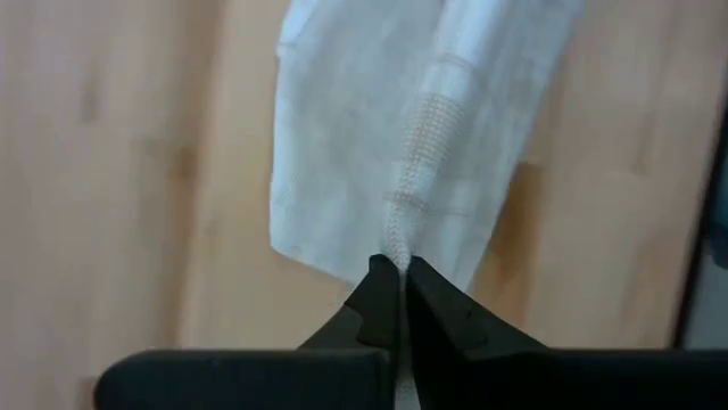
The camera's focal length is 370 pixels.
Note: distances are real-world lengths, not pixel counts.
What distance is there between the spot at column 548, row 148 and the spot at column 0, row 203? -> 32.7 cm
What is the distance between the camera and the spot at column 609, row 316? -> 29.6 cm
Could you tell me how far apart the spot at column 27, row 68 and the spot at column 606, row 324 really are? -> 41.5 cm
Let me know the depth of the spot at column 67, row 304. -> 19.5 cm
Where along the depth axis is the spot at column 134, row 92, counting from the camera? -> 19.3 cm
